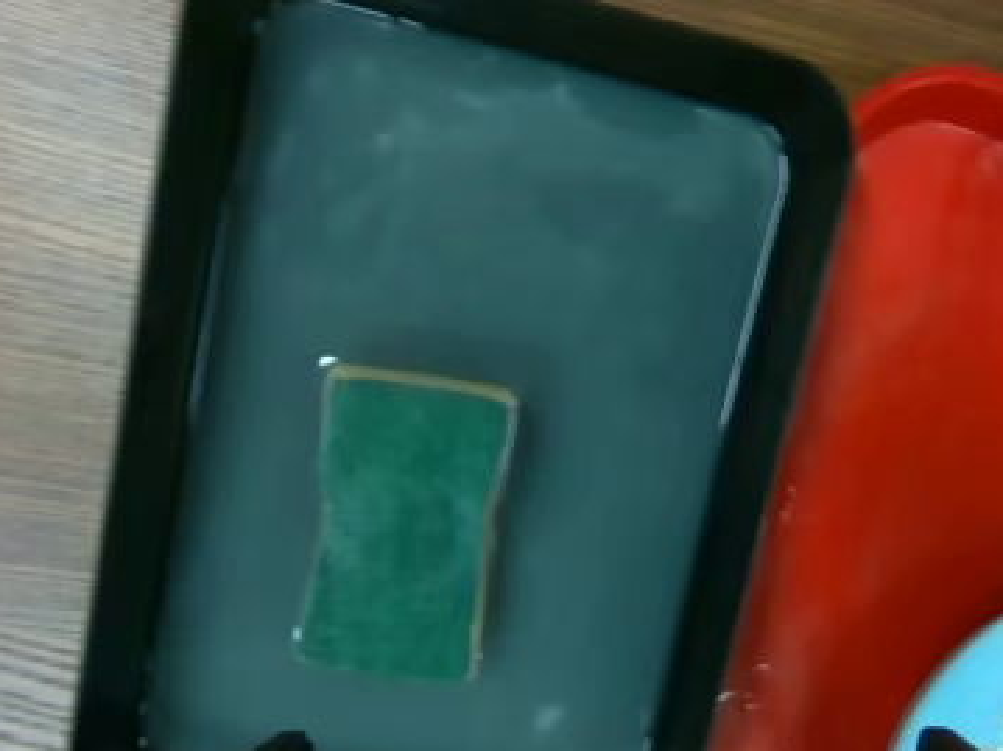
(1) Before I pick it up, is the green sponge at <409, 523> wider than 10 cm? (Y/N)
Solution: N
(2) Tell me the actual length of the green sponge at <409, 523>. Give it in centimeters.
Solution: 9.3
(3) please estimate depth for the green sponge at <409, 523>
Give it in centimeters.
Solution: 27.2
